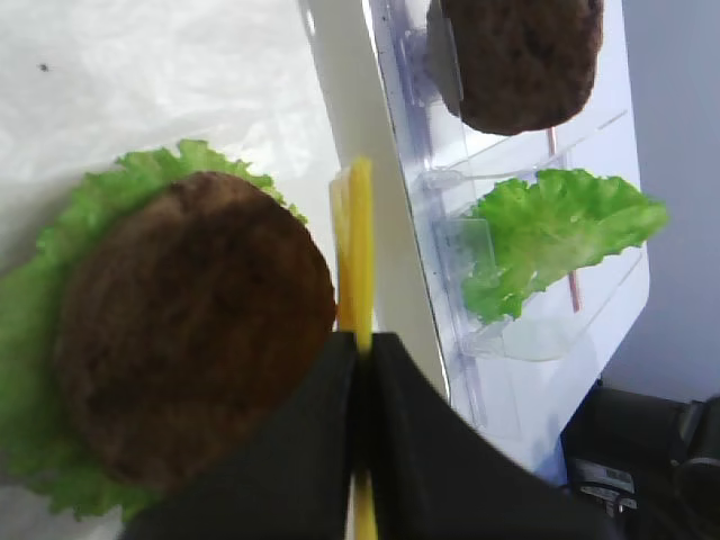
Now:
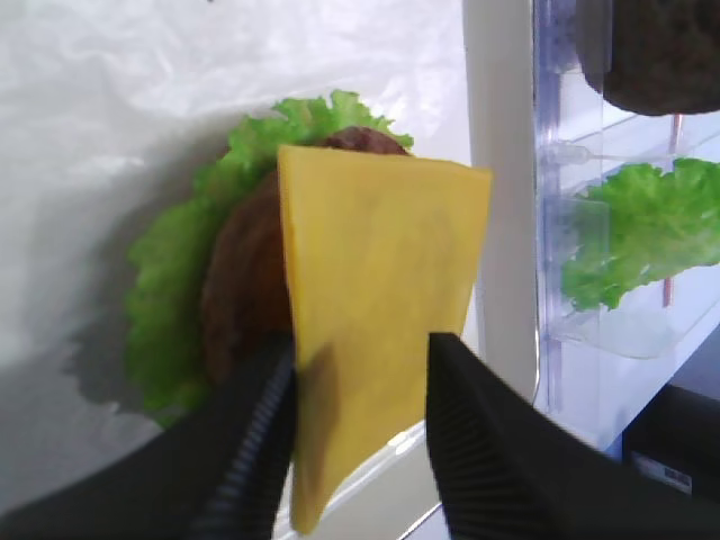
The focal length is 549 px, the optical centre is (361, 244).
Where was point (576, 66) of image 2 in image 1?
[438, 98]
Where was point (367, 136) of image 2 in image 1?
[211, 179]
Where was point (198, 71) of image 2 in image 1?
[42, 136]
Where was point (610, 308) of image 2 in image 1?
[514, 318]
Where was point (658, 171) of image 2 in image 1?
[525, 184]
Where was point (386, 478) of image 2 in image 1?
hidden
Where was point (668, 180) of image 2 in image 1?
[535, 191]
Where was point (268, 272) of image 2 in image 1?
[115, 319]
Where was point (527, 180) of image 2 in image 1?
[402, 205]
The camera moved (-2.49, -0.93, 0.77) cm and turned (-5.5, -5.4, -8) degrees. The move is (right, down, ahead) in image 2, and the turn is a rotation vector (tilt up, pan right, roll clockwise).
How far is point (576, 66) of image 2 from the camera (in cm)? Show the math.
In image 1: (438, 98)
Lens distortion: small
With the camera's turn undone = (438, 98) rotated by (5.5, 5.4, 8) degrees = (519, 53)
Shift in x = 519 − 576 = -57 px
Pixels from centre = 519 − 361 = 158 px
Depth = (focal length × move right − pixels from centre × move ahead) ÷ shift = (549 × (-2.49) − 158 × 0.77) ÷ (-57) = (-1367.01 − 121.66) ÷ (-57) = -1488.67 ÷ (-57) = 26.1 cm
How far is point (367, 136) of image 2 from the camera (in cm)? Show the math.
In image 1: (211, 179)
Lens distortion: small
With the camera's turn undone = (211, 179) rotated by (5.5, 5.4, 8) degrees = (277, 110)
Shift in x = 277 − 367 = -90 px
Pixels from centre = 277 − 361 = -84 px
Depth = (focal length × move right − pixels from centre × move ahead) ÷ shift = (549 × (-2.49) − (-84) × 0.77) ÷ (-90) = (-1367.01 − (-64.68)) ÷ (-90) = -1302.33 ÷ (-90) = 14.5 cm
